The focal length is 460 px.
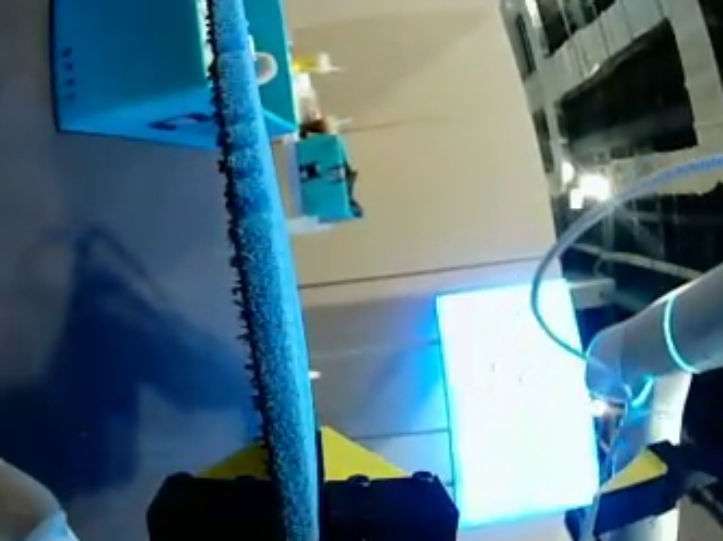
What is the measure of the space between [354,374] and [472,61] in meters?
1.812

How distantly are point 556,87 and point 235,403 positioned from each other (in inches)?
239.87

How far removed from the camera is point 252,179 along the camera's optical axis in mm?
59

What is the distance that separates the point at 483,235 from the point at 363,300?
0.698 meters

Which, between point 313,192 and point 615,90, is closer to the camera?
point 313,192

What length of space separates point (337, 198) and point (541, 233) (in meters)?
1.183

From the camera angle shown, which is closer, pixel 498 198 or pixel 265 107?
pixel 265 107

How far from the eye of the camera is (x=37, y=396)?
0.258m

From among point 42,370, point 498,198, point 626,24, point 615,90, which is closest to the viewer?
point 42,370

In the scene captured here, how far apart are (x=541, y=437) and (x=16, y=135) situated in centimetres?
198.6

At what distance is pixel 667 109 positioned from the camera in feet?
11.965

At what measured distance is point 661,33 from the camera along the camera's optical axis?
11.022ft

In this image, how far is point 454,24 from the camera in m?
2.377

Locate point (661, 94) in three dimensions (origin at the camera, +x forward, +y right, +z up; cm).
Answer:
(367.0, 308.3, 170.0)

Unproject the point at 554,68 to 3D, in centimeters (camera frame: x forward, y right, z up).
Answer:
(530.3, 263.4, 261.5)

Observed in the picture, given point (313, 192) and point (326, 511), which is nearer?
point (326, 511)

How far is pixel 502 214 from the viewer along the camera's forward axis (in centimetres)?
230.2

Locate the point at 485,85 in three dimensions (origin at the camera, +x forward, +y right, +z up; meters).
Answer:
(2.344, 0.707, 1.008)

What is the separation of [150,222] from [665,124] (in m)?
4.877

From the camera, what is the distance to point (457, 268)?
2313mm

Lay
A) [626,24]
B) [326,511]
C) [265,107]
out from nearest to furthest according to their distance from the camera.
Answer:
[326,511] < [265,107] < [626,24]

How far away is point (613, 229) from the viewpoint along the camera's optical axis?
5.089 metres

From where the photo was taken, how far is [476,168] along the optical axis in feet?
7.641
